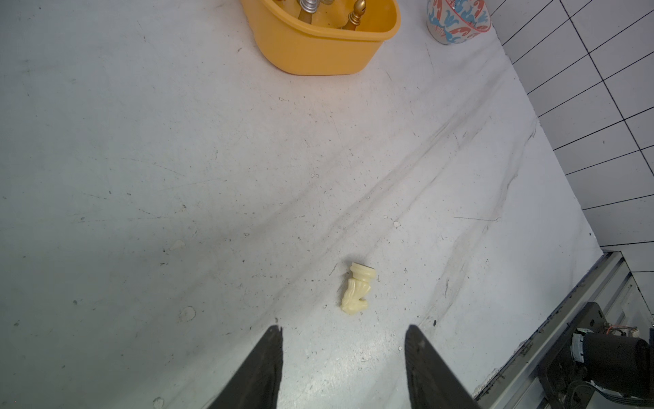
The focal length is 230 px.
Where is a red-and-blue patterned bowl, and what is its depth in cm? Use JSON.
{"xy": [457, 21], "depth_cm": 34.8}
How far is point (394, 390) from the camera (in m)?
0.208
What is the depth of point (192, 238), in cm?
17.4
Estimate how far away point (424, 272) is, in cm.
25.6
